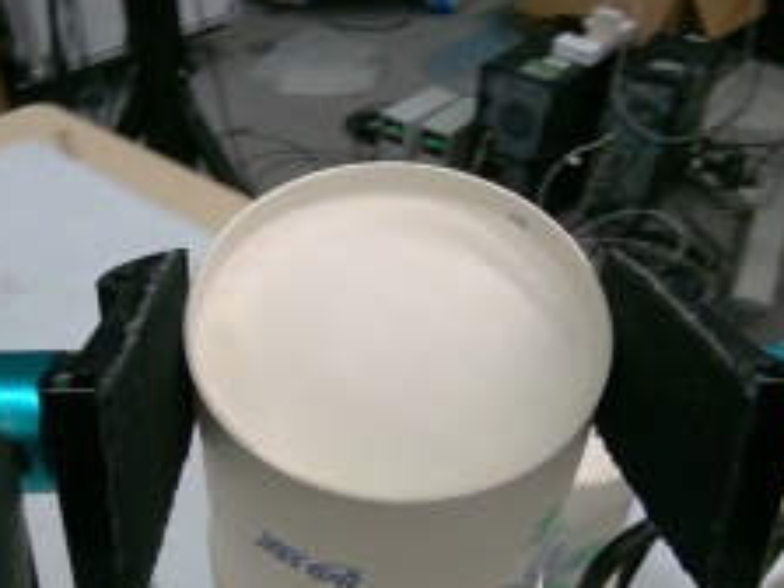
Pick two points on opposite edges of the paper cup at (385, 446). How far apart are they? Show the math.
Real span ≈ 4.7 cm
Edges: (204, 446), (582, 446)
Apparent span = 582 - 204 = 378 px
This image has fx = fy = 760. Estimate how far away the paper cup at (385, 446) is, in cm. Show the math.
Depth = focal length · real span / apparent span = 760 · 4.7 / 378 = 9.4 cm
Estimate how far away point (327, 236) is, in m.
0.109
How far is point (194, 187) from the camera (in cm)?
63.6
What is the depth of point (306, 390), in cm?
9.3
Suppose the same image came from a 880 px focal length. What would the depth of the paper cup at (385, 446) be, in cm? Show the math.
Depth = focal length · real span / apparent span = 880 · 4.7 / 378 = 10.9 cm
